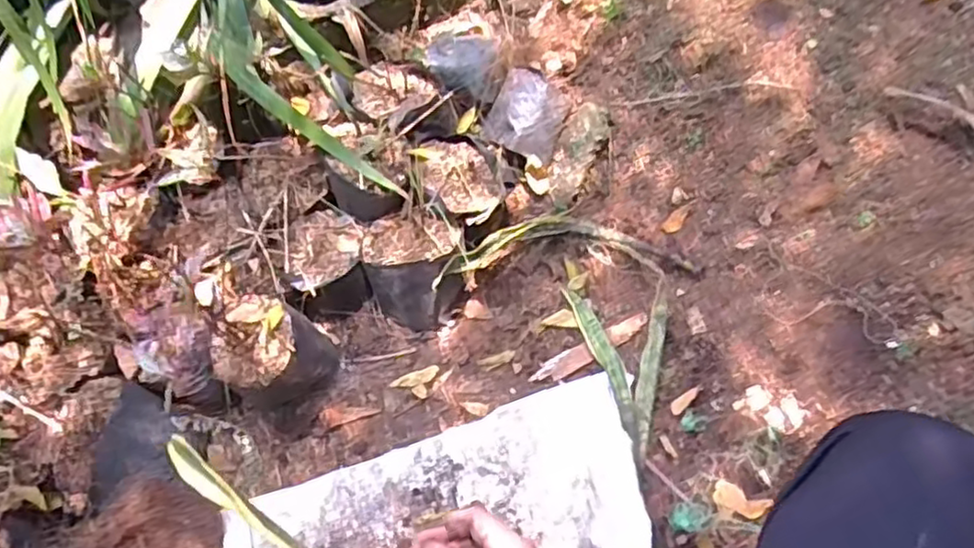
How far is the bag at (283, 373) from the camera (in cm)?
80.8
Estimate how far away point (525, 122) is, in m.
0.842
